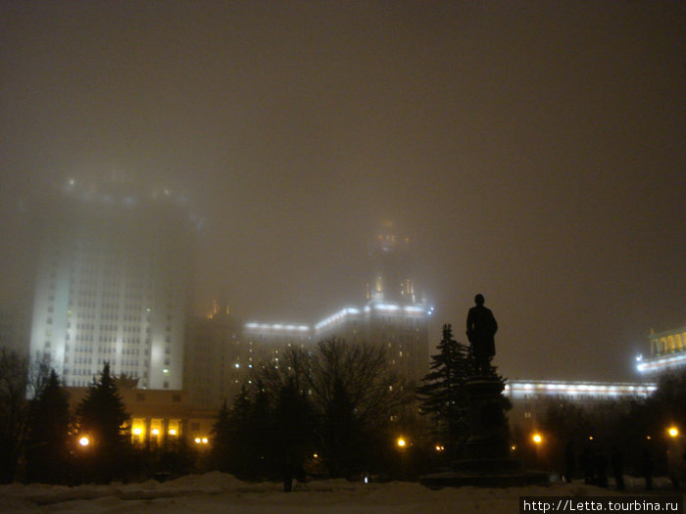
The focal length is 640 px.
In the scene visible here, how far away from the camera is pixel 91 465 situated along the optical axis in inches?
1580

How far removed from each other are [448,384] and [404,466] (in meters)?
6.67

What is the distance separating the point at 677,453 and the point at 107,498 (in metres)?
47.6

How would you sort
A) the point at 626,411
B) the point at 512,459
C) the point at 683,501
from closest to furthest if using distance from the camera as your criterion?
the point at 683,501, the point at 512,459, the point at 626,411

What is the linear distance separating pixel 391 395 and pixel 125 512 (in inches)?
1169

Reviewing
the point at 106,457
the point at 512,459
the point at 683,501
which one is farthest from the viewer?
the point at 106,457

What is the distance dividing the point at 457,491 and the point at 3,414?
4006 cm

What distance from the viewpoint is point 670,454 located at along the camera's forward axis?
50000mm

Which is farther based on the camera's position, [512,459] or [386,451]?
[386,451]

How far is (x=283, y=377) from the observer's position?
48.7m

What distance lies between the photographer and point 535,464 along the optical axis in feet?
208

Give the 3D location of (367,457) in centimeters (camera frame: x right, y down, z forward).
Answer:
(140, 1124, 3578)

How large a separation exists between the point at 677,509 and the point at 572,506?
2.11 metres

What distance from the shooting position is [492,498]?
46.3ft

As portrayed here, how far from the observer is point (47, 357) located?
76250 mm

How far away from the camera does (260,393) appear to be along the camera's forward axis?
41062 mm

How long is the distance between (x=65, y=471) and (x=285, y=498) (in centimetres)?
2721

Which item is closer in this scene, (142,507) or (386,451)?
(142,507)

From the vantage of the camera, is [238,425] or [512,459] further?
[238,425]

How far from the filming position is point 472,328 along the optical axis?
804 inches

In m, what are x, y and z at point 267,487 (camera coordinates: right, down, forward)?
(-2.68, 8.13, 22.58)

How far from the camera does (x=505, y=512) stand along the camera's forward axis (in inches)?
469

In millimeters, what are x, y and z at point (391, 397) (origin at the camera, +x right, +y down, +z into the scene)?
(3246, 9442, 42781)
